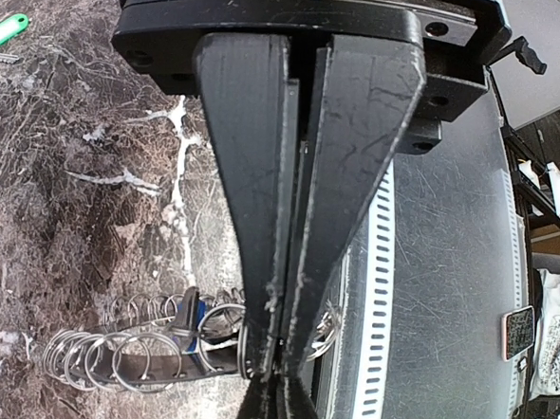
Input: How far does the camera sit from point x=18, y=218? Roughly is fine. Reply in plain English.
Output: 7 inches or so.
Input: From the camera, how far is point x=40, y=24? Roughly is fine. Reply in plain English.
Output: Point x=40, y=24 sits about 8 inches away.
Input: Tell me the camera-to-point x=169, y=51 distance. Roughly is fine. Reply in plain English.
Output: Maybe 3 inches.
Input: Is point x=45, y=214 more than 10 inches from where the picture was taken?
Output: no
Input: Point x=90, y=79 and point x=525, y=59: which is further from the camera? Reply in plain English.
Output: It's point x=525, y=59.
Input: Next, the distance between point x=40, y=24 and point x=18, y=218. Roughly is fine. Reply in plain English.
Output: About 7 inches.
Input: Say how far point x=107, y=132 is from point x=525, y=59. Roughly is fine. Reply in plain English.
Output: ~26 inches
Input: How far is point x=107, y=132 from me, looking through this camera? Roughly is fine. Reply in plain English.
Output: Maybe 9 inches.
